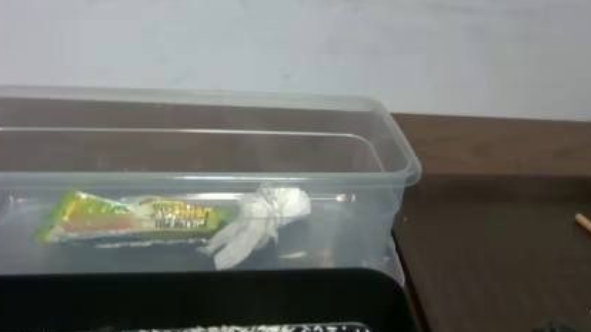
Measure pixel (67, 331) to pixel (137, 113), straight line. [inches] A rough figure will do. 7 in
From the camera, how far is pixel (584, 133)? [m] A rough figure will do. Approximately 0.60 m.
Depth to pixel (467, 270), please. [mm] About 347 mm.
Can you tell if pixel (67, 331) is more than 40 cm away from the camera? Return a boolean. False
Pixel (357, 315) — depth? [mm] It's about 293 mm away.
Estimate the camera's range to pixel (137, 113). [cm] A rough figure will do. Somewhere near 37 cm.
